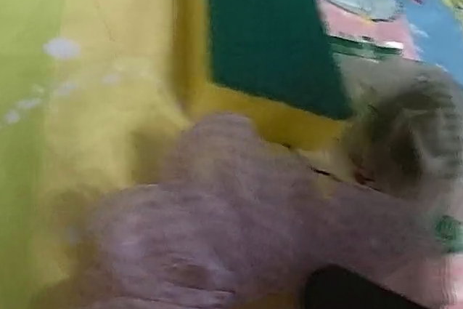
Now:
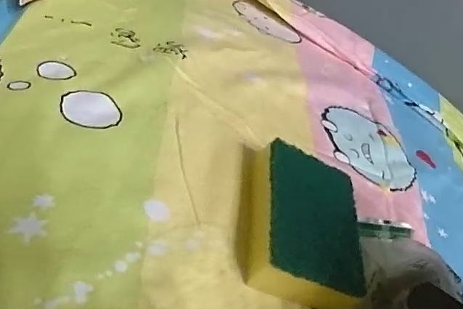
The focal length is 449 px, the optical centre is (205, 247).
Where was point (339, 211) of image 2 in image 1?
[302, 22]
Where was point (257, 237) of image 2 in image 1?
[196, 59]
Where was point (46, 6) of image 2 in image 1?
out of view
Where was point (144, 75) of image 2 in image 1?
out of view
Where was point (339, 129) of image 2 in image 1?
out of view
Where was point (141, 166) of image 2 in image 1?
[43, 7]
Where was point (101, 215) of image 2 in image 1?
out of view
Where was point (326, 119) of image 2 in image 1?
out of view
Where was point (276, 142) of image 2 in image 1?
out of view
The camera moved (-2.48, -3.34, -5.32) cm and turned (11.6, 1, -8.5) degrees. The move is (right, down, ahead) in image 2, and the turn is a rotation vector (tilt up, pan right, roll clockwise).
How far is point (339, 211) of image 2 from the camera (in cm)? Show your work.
Match in image 1: (302, 22)
Lens distortion: too large to triangulate
Depth by eye ≈ 24.5 cm
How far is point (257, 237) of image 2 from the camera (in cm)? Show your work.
Match in image 1: (196, 59)
Lens distortion: too large to triangulate
Depth by eye ≈ 22.5 cm
